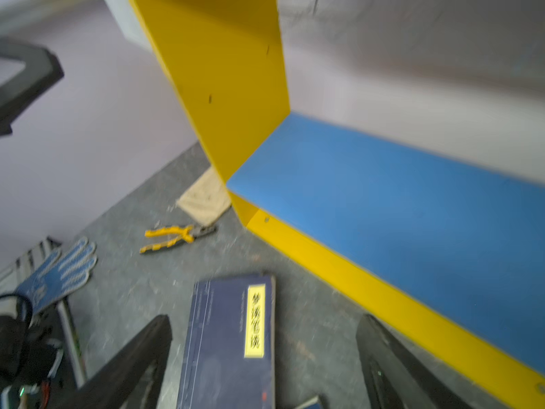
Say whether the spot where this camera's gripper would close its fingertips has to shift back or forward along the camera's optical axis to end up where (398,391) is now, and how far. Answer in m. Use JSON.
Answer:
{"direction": "back", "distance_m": 0.021}

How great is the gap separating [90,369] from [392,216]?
547 mm

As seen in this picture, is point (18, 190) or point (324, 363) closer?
point (324, 363)

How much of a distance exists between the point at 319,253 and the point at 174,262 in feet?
0.986

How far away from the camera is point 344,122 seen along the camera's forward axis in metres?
0.408

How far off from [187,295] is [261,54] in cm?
41.6

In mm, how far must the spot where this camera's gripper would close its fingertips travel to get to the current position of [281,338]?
319

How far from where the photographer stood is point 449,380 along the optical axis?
1.048 ft

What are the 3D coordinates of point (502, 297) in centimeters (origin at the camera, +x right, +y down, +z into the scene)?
(22.6, 8.5, 23.8)

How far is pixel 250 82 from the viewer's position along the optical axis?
1.119ft

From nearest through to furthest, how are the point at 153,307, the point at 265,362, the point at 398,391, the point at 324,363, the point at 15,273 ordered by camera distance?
the point at 398,391
the point at 265,362
the point at 324,363
the point at 153,307
the point at 15,273

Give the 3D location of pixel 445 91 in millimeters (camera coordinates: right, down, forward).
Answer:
(219, -134, 296)

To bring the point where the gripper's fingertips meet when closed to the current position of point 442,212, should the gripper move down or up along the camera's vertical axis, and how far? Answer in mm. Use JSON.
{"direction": "up", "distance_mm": 39}

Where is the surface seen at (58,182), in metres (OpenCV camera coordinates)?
(-0.524, -0.050, 0.533)

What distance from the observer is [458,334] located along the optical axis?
0.334 m

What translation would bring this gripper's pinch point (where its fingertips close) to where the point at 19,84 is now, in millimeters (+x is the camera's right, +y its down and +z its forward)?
(-162, -122, 46)

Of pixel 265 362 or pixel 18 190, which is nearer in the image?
pixel 265 362

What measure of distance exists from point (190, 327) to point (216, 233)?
180 mm

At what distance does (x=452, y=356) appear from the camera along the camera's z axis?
0.323 meters

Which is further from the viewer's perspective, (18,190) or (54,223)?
(54,223)

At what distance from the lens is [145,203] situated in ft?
1.941

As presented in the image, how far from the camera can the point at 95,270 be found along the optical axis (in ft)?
1.662

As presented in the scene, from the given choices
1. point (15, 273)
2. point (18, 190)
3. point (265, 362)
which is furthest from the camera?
point (15, 273)

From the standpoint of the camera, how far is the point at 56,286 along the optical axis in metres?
0.490

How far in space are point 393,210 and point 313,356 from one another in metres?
0.234

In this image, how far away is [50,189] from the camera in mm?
528

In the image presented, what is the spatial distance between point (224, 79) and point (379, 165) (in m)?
0.252
